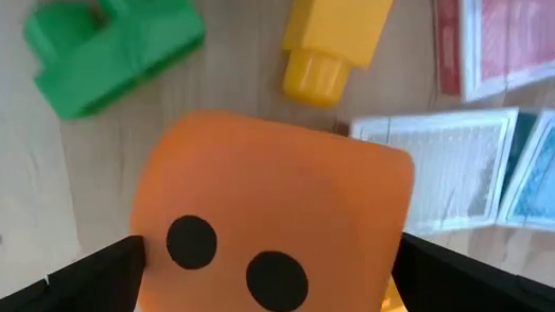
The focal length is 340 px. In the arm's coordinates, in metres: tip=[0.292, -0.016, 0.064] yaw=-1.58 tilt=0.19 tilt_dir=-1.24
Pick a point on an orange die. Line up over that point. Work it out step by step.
Orange die: at (277, 240)
Spot straight below the gripper: (263, 244)
Gap right in the image ≈ 0.000 m
Gap up in the image ≈ 0.009 m
Image right, in the arm's axes = (cos(yaw), sin(yaw)) = (cos(-1.58), sin(-1.58)) = (-0.009, -1.000)
Image up, in the arm's axes = (-sin(yaw), cos(yaw)) = (1.000, -0.009)
Move = gap right × image right + gap up × image up = 0.000 × (-0.009, -1.000) + 0.009 × (1.000, -0.009) = (0.009, 0.000) m
Goal = tip + move = (0.292, -0.016) + (0.009, 0.000) = (0.301, -0.016) m
Distance to move = √(0.009² + 0.000²) = 0.009 m
Lined up already (within 0.02 m)? 0.009 < 0.02, so yes
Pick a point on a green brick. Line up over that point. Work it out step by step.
Green brick: at (115, 49)
Spot straight below the gripper: (263, 244)
Gap right in the image ≈ -0.044 m
Gap up in the image ≈ 0.061 m
Image right, in the arm's axes = (cos(yaw), sin(yaw)) = (cos(-1.58), sin(-1.58)) = (-0.009, -1.000)
Image up, in the arm's axes = (-sin(yaw), cos(yaw)) = (1.000, -0.009)
Move = gap right × image right + gap up × image up = -0.044 × (-0.009, -1.000) + 0.061 × (1.000, -0.009) = (0.061, 0.043) m
Goal = tip + move = (0.292, -0.016) + (0.061, 0.043) = (0.353, 0.027) m
Distance to move = √(0.061² + 0.043²) = 0.075 m
Lined up already (within 0.02 m)? 0.075 ≥ 0.02, so no
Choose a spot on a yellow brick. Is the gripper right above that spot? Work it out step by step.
Yellow brick: at (335, 38)
Spot straight below the gripper: (263, 244)
Gap right in the image ≈ 0.036 m
Gap up in the image ≈ 0.065 m
Image right, in the arm's axes = (cos(yaw), sin(yaw)) = (cos(-1.58), sin(-1.58)) = (-0.009, -1.000)
Image up, in the arm's axes = (-sin(yaw), cos(yaw)) = (1.000, -0.009)
Move = gap right × image right + gap up × image up = 0.036 × (-0.009, -1.000) + 0.065 × (1.000, -0.009) = (0.065, -0.037) m
Goal = tip + move = (0.292, -0.016) + (0.065, -0.037) = (0.357, -0.053) m
Distance to move = √(0.065² + (-0.037)²) = 0.075 m
Lined up (within 0.02 m)? 0.075 ≥ 0.02, so no
